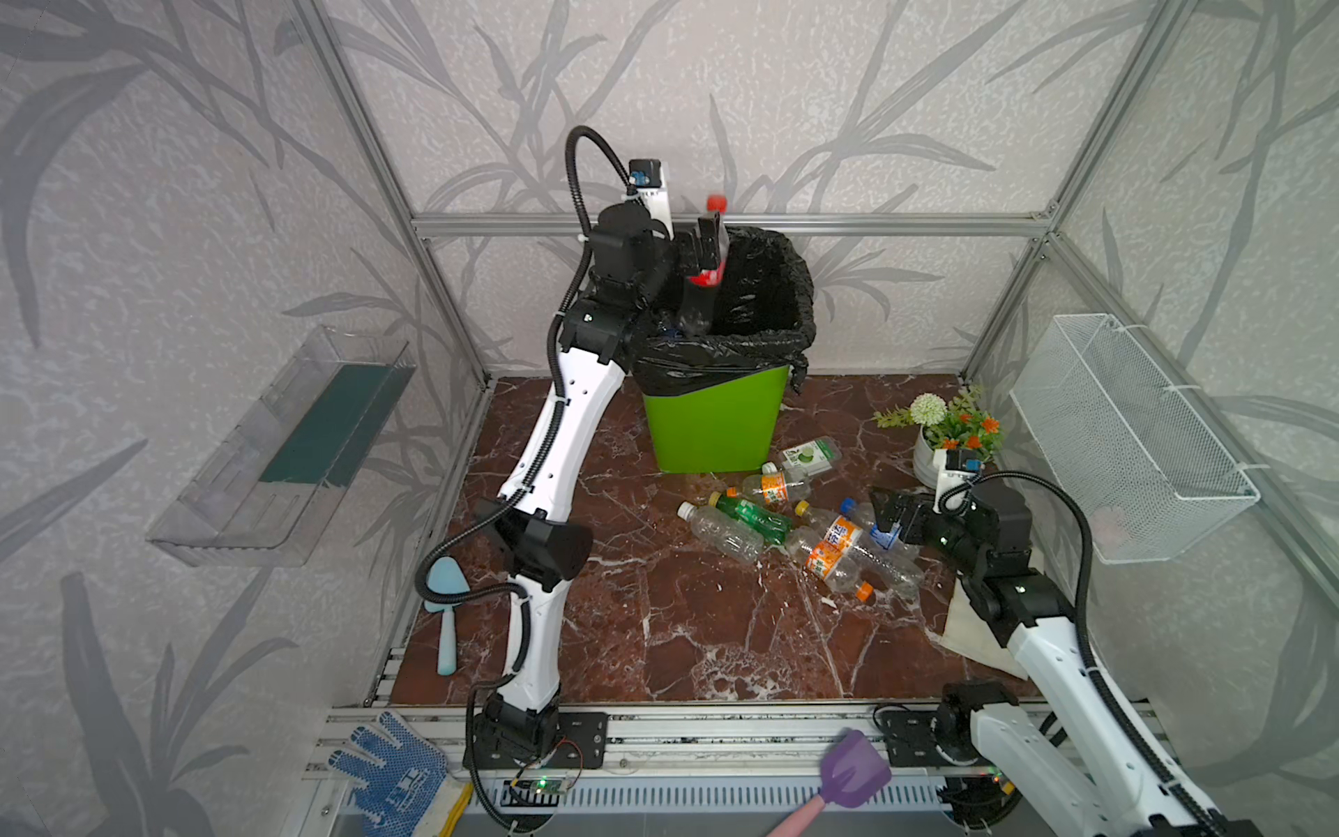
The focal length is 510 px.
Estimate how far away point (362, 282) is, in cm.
86.9
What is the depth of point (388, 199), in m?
0.905
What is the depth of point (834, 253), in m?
1.054
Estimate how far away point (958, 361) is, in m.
1.264
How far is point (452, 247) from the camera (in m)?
1.026
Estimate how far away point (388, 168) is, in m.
0.876
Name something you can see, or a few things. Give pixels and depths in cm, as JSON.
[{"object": "green sprite bottle yellow cap", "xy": [773, 526], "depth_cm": 91.5}, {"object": "long clear bottle white cap", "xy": [713, 524], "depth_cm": 91.9}, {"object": "clear bottle blue cap", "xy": [866, 543], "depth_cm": 91.8}, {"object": "white pot artificial flowers", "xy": [959, 425], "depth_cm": 95.7}, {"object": "green plastic trash bin", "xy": [730, 434], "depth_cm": 99.7}, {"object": "beige cloth glove", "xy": [964, 626], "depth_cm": 85.3}]
